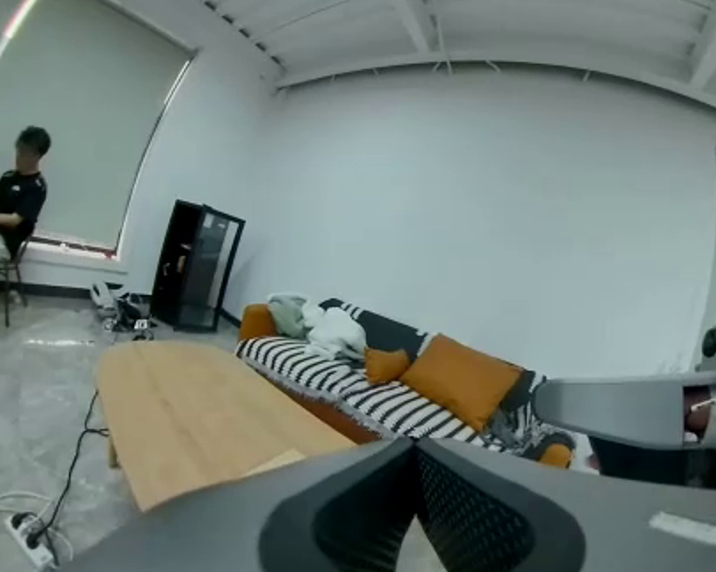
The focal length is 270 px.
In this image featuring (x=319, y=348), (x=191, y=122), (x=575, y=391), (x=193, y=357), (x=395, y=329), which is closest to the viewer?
(x=575, y=391)

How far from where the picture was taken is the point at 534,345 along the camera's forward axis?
1231 millimetres

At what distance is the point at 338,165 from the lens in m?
2.197

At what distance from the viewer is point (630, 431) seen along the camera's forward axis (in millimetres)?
58

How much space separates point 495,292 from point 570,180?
0.826 m

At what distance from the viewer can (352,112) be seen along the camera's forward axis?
87.71 inches

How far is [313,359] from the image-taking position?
1.360 m

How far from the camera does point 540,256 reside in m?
1.278

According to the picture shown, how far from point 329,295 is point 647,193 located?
2.229 m

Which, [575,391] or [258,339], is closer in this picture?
[575,391]

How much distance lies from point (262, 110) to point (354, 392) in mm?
3175

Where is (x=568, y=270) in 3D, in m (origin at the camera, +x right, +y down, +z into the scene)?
(1.137, -0.105, 1.180)

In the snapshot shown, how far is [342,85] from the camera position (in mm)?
2380

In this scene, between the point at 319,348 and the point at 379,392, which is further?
the point at 319,348

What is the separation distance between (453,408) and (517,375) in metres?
0.345

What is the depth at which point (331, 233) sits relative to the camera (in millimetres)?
2125

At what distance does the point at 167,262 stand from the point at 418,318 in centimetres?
216.5

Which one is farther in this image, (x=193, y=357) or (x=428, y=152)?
(x=428, y=152)

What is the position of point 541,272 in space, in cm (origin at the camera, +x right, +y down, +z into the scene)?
(101.1, -9.1, 126.2)

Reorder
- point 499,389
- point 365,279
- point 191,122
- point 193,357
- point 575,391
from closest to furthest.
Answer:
point 575,391 < point 193,357 < point 499,389 < point 365,279 < point 191,122

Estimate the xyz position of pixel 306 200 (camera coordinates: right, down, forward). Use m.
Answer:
(-0.457, -0.747, 2.336)

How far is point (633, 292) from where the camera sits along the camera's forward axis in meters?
0.959

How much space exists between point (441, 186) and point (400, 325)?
0.965 m
